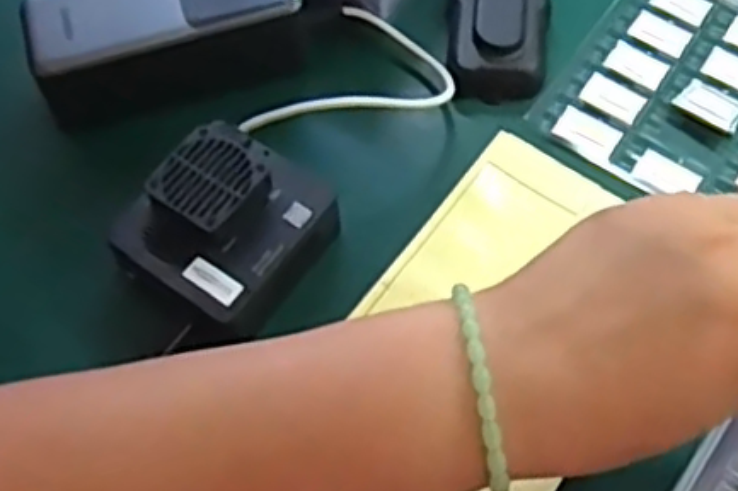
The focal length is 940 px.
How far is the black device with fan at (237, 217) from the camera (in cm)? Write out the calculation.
Edge pixels: (280, 155), (172, 298)
Physical size ≈ 7.8 cm
Size in the image = √((280 − 172)² + (298 − 155)²) = 179 px
Distance = focal length × physical size / size in the image = 940 × 7.8 / 179 = 41.0 cm
